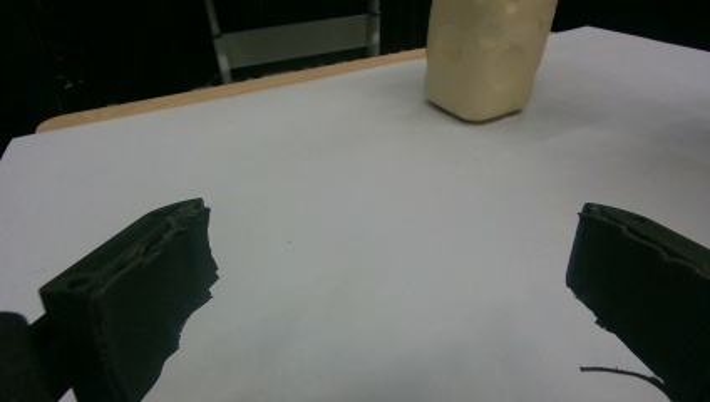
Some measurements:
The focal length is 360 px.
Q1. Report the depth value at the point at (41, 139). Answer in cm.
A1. 33 centimetres.

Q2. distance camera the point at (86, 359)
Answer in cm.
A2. 6 centimetres.

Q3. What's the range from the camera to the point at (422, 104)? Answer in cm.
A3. 37 centimetres.

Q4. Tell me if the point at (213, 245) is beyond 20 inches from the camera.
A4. No.

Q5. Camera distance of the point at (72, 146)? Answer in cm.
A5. 32 centimetres.

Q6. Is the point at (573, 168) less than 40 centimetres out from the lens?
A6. Yes.

